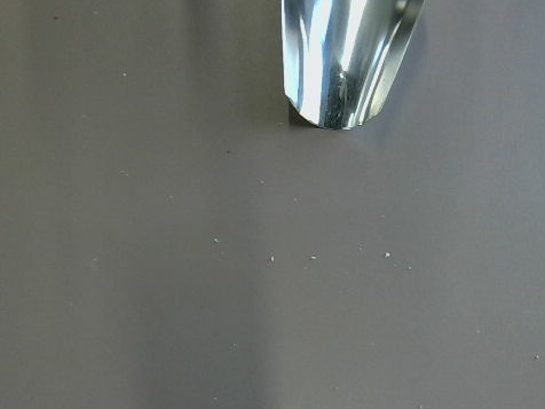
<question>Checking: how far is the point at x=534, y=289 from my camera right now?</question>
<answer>353 mm</answer>
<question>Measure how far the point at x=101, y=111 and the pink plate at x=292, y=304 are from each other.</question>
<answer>not in the image</answer>
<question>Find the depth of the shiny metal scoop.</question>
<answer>365 mm</answer>
